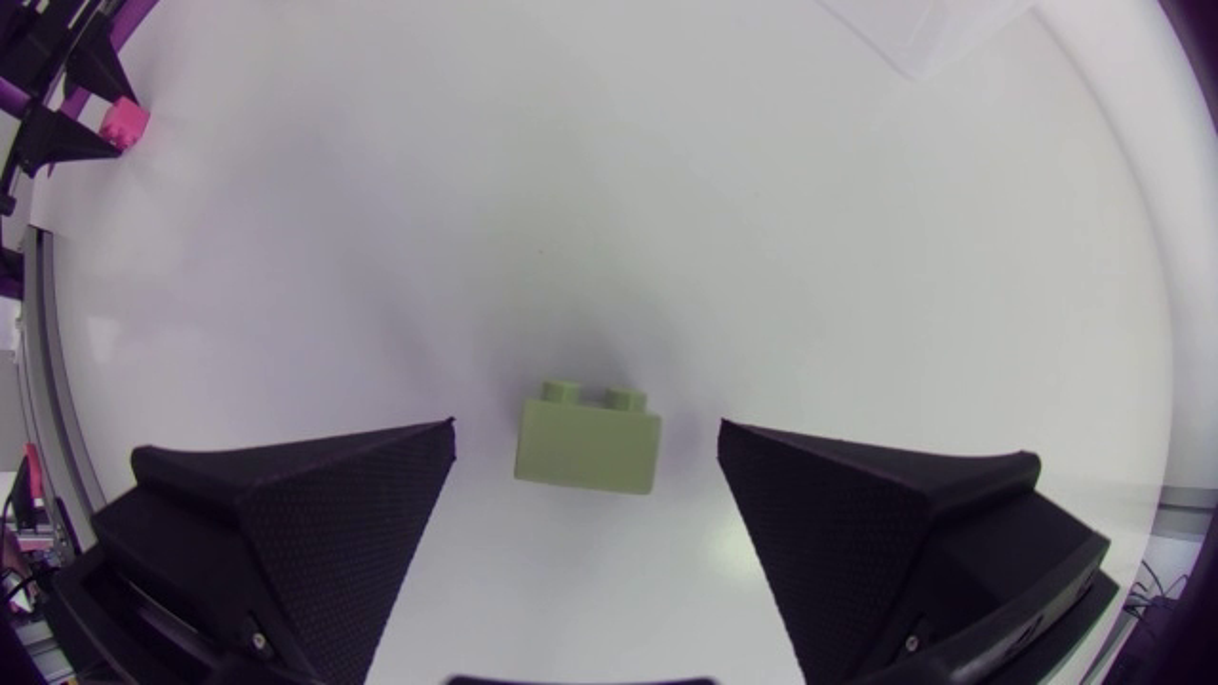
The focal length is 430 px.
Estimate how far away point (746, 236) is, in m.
0.13
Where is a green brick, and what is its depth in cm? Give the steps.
Position in the image: (590, 446)
Edge pixels: (521, 429), (657, 444)
Size in pixels = sqrt((657 - 521)^2 + (444 - 429)^2) = 137 px
Real size ≈ 3.0 cm
Distance = focal length * real size / size in pixels = 430 * 3.0 / 137 = 9.4 cm
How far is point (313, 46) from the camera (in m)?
0.14
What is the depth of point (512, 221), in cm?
13.2
